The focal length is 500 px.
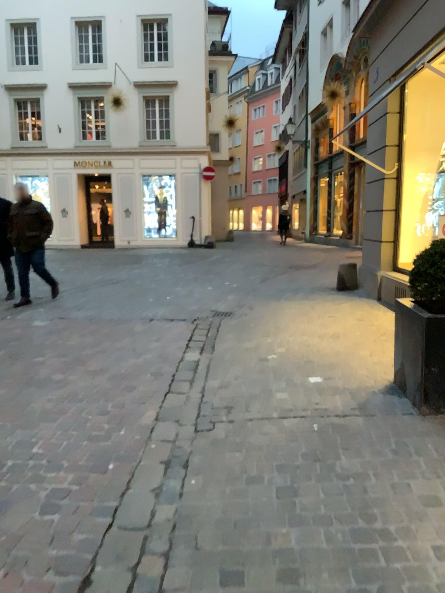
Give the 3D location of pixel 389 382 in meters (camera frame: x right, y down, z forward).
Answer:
(1.16, 0.64, 3.44)

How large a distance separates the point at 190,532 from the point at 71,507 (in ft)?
1.75

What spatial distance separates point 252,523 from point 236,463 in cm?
49

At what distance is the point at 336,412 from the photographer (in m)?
3.00

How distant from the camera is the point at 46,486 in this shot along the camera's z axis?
2.26m

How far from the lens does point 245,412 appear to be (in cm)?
307

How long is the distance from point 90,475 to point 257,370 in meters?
1.75

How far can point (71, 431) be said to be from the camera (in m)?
2.83

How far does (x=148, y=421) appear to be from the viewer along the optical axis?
117 inches

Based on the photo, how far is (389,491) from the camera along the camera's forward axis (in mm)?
2174

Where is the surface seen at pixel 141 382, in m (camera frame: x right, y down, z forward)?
(-0.59, 0.68, 3.63)

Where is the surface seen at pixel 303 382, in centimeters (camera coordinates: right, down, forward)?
(59, 66, 355)

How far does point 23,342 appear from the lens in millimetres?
4668

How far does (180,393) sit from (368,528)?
1730mm

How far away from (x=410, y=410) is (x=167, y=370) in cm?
182

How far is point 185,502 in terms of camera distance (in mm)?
2160

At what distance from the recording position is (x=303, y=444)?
8.58ft

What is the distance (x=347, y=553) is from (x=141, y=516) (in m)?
0.84
